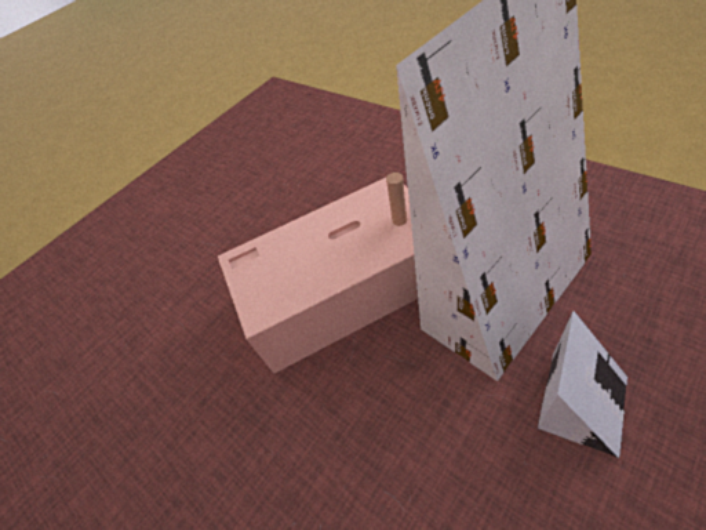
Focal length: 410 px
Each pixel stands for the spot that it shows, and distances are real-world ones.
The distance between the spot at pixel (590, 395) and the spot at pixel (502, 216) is 0.10 m.
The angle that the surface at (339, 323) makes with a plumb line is 0 degrees.
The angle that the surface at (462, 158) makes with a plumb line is 17 degrees.
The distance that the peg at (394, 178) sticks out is 0.04 m.
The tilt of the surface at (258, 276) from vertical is 90 degrees.
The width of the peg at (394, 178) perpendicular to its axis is 0.01 m.
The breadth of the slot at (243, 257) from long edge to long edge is 0.01 m.
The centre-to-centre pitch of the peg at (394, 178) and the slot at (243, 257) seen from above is 0.11 m.
